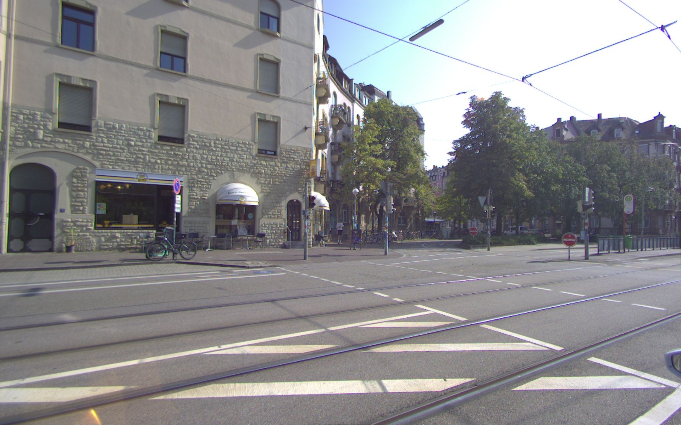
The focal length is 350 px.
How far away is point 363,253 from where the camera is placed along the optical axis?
716 inches

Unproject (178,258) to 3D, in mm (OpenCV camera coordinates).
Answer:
(-6465, 1636, 13748)

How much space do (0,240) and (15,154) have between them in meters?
3.36

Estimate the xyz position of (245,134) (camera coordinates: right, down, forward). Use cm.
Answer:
(-541, -431, 1934)

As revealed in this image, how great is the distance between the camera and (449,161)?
37.4 m

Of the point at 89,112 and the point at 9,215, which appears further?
the point at 89,112

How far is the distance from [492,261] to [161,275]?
1211 cm

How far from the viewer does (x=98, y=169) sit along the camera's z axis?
1565cm

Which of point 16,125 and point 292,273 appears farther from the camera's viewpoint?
point 16,125

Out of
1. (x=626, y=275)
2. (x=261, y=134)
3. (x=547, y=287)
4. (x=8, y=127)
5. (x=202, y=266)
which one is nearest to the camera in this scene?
(x=547, y=287)

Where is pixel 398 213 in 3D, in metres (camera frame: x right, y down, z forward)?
(8.33, -0.27, 52.69)

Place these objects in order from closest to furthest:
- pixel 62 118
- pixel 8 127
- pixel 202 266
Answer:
pixel 202 266
pixel 8 127
pixel 62 118

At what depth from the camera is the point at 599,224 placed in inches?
2297

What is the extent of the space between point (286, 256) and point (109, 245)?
8.08 meters

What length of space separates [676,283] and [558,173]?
1083 inches

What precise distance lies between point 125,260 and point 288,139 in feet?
36.2

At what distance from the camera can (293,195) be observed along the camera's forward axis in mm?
20885

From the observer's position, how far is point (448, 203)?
171 feet

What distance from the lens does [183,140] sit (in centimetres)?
1762

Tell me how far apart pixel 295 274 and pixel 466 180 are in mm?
25773

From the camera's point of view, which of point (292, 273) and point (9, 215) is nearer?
point (292, 273)

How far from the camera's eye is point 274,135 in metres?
20.5

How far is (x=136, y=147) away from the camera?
16.5m
